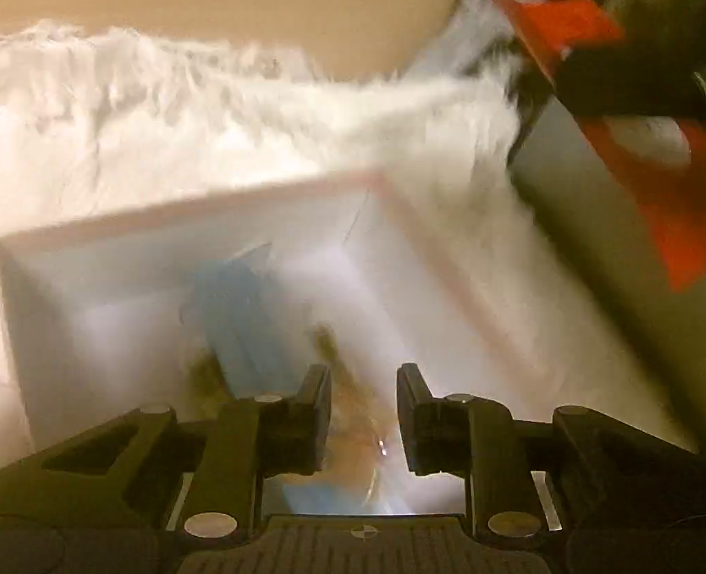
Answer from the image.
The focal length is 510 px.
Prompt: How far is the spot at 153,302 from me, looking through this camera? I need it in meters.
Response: That's 0.250m.

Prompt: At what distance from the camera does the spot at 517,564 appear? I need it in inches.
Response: Estimated at 2.1in.

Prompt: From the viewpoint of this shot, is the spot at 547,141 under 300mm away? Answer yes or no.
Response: No.

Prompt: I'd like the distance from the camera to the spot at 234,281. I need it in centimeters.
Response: I'd estimate 26.3cm.

